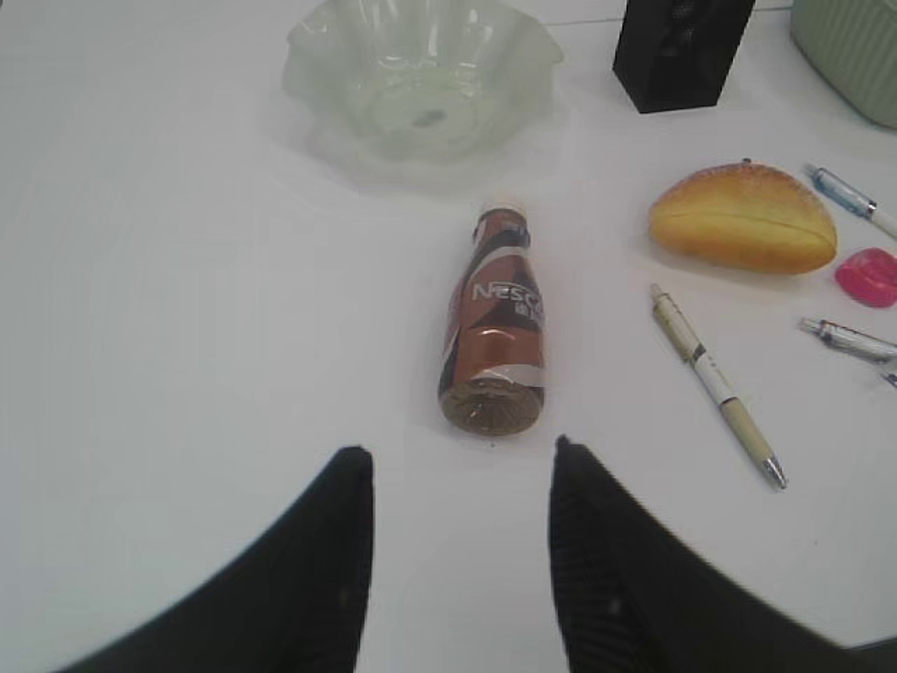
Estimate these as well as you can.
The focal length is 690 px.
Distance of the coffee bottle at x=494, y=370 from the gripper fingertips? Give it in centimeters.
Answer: 23.5cm
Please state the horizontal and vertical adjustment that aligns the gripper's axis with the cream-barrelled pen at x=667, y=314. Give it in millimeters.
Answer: right: 136mm / down: 87mm
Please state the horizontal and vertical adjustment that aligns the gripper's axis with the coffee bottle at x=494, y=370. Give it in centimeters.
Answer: right: 1.9cm / down: 8.2cm
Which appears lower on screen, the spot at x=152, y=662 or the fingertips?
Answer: the spot at x=152, y=662
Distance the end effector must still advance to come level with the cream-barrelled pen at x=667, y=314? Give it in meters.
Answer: 0.314m
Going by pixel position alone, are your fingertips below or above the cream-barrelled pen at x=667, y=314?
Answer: below
